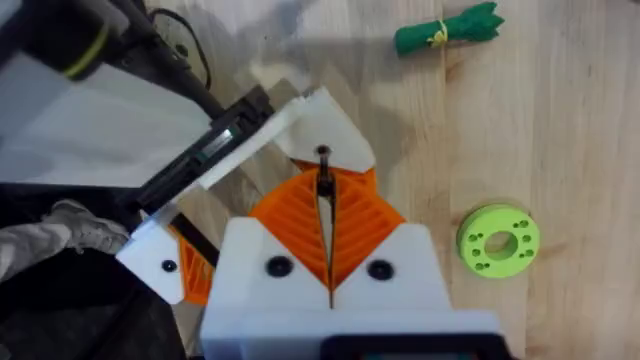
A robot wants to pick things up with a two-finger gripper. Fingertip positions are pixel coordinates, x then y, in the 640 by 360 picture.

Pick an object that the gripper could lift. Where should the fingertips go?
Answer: [[497, 238], [507, 193]]

